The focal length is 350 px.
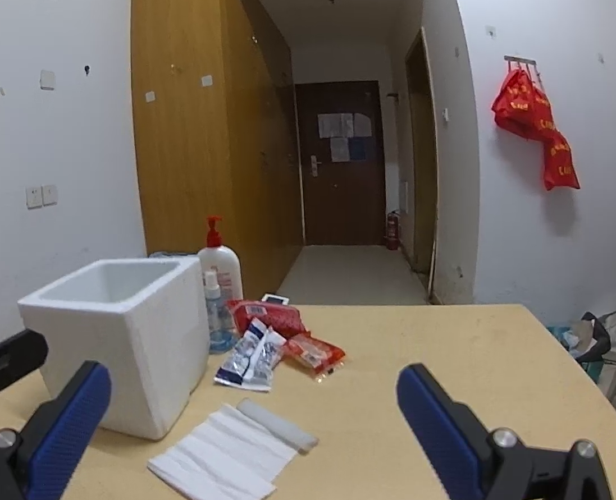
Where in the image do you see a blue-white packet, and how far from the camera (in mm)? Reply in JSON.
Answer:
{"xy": [252, 358], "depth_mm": 449}

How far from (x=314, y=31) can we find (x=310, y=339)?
3.88 meters

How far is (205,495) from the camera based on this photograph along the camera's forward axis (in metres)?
0.23

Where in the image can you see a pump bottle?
(221, 269)

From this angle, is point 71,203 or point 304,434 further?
point 71,203

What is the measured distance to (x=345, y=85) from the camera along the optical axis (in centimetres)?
390.1

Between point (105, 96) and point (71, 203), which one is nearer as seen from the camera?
point (71, 203)

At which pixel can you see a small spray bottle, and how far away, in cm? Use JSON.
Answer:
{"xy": [215, 313], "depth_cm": 50.0}

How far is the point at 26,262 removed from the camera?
1.01 m

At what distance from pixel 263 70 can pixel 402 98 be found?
1520mm

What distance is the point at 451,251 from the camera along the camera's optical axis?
2.05 meters

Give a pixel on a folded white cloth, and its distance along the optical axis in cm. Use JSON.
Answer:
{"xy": [224, 462], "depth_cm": 28.4}

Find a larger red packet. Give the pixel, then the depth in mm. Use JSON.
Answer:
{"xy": [268, 316], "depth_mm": 517}

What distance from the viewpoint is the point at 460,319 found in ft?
1.92

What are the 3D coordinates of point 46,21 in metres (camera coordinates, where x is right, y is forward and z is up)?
(-1.106, 0.944, 1.076)

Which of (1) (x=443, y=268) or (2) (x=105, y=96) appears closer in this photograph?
(2) (x=105, y=96)

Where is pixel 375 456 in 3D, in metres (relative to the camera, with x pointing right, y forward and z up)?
(0.075, 0.295, -0.203)

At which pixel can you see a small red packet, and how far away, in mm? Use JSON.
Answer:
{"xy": [317, 352], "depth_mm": 460}

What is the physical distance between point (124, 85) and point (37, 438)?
2091mm

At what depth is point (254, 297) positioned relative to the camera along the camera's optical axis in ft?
7.12

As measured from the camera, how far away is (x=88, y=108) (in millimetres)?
1341

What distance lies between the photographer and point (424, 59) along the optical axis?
90.71 inches
